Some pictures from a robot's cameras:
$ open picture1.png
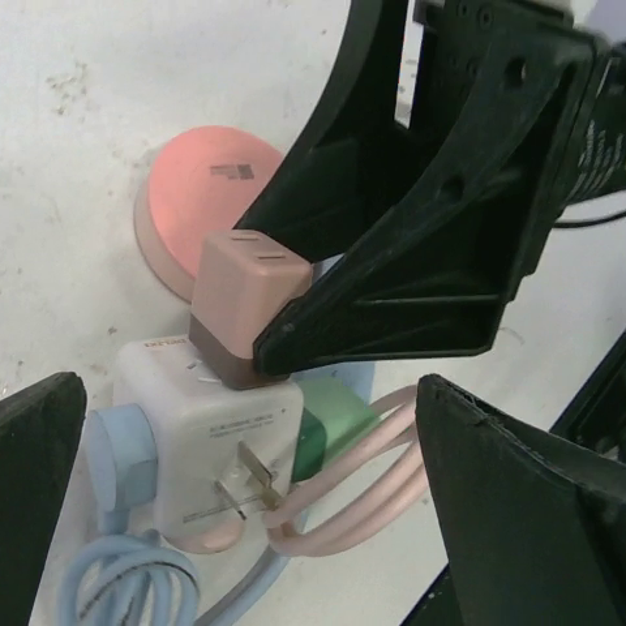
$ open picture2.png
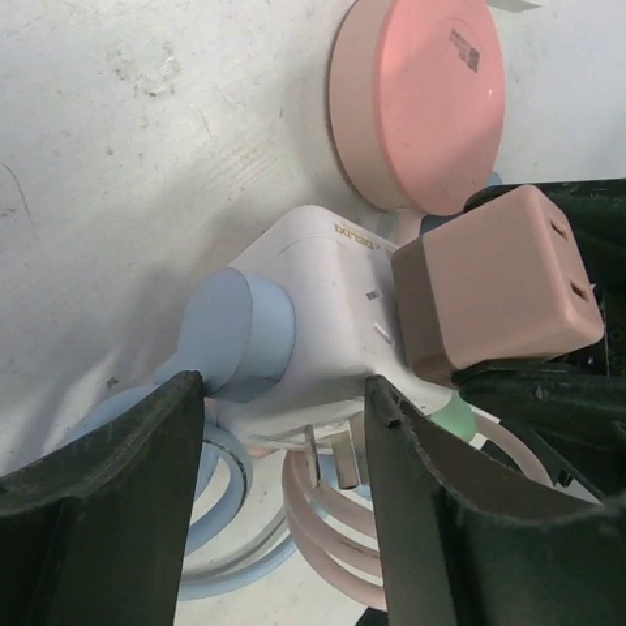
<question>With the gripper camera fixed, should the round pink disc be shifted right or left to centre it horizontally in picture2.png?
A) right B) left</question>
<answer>B) left</answer>
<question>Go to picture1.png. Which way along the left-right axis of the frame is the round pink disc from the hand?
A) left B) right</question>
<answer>A) left</answer>
